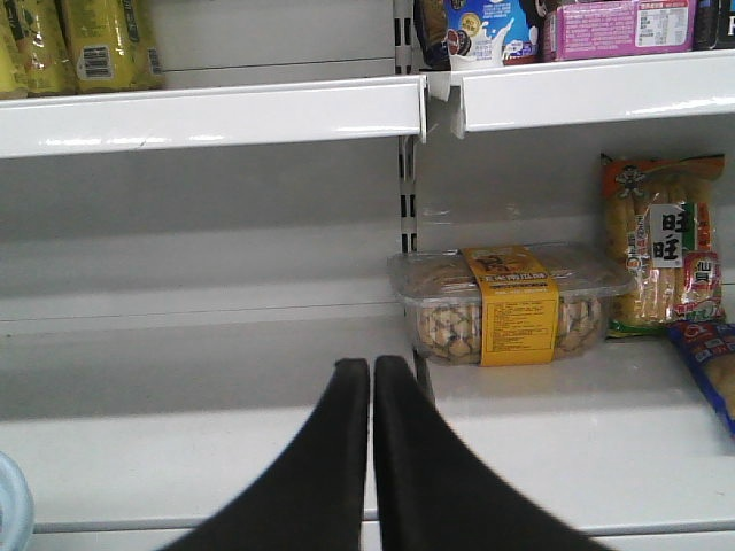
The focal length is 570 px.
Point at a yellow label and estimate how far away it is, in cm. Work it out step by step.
Location: (505, 303)
Endpoints: (481, 309), (559, 297)
Size in the image = sqrt((559 - 481)^2 + (309 - 297)^2) = 79 px
Actual size: about 7.6 cm
Distance from the camera = focal length * actual size / size in the image = 570 * 7.6 / 79 = 54.8 cm
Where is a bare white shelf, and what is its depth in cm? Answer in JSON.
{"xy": [208, 454], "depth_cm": 49.2}
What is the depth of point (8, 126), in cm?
31.6
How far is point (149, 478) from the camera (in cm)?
46.6
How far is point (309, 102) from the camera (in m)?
0.311
